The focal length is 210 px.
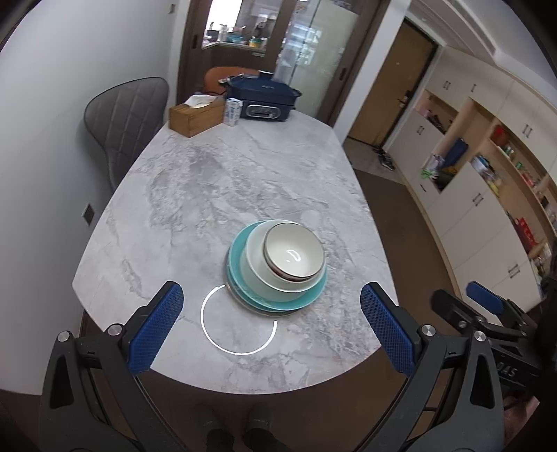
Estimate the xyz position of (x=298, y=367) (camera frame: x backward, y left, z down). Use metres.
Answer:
(-0.341, -0.050, 0.274)

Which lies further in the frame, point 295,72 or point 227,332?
point 295,72

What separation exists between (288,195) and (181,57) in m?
1.77

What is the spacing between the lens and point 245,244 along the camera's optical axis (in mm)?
392

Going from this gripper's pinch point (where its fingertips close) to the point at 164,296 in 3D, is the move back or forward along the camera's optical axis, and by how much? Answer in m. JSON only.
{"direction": "back", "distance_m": 0.036}

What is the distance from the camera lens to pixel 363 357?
376mm

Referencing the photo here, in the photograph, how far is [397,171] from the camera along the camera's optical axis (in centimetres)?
304.8

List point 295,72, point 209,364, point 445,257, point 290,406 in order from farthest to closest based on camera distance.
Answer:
point 445,257
point 295,72
point 290,406
point 209,364

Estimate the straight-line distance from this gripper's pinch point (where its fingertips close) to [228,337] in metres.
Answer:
0.29

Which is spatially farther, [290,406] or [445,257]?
[445,257]

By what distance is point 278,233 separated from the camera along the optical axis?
39.7 centimetres

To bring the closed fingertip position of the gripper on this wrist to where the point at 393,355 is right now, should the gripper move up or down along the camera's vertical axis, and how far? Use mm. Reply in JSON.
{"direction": "down", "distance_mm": 24}

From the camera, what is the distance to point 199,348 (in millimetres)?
321

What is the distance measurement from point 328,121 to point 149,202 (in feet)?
7.03

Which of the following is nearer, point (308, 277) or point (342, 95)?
point (308, 277)

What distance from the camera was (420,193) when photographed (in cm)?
259.8

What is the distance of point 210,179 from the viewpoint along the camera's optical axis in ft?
1.93

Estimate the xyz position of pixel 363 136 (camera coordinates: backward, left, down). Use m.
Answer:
(-3.265, -1.560, -1.488)

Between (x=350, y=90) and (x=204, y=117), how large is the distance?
1.76m

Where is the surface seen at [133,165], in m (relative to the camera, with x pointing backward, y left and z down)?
(-0.547, 0.425, -0.176)

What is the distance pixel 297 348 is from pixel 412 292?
1.74 metres

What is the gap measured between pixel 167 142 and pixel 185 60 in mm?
1433

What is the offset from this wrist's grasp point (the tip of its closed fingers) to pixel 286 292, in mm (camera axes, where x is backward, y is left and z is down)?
(-231, -25, 87)

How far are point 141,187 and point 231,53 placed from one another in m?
1.77

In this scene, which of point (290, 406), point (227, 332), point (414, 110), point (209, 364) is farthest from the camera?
point (414, 110)

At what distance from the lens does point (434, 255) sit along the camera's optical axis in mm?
2001

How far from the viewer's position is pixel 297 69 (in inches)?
68.78
